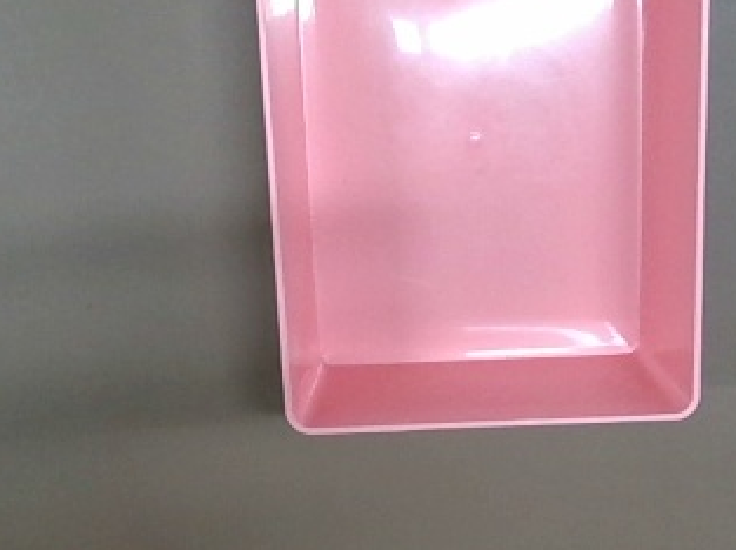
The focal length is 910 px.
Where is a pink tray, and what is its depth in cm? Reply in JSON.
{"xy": [483, 8], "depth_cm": 57.5}
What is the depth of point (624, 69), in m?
0.58
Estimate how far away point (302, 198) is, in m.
0.59
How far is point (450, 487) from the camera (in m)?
0.65
